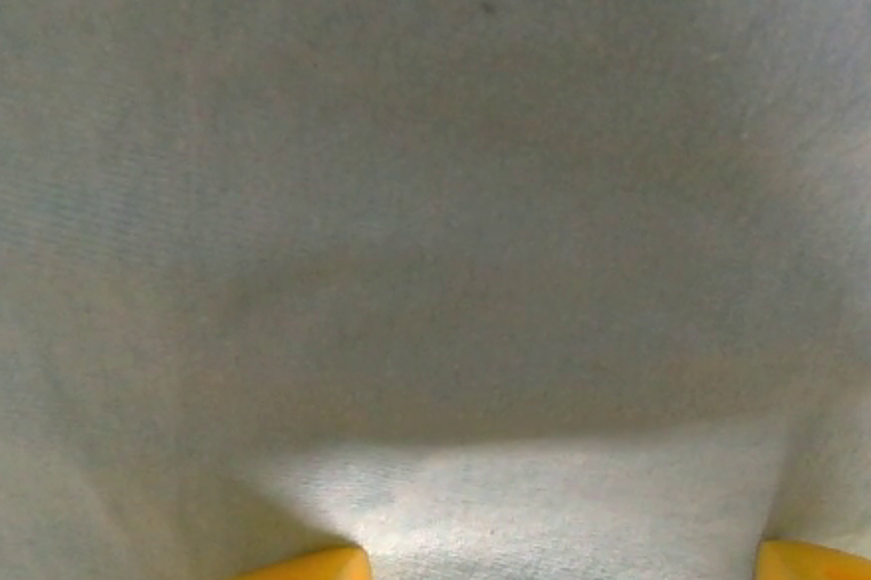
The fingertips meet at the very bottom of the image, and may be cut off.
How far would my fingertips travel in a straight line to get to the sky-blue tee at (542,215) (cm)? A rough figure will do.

5

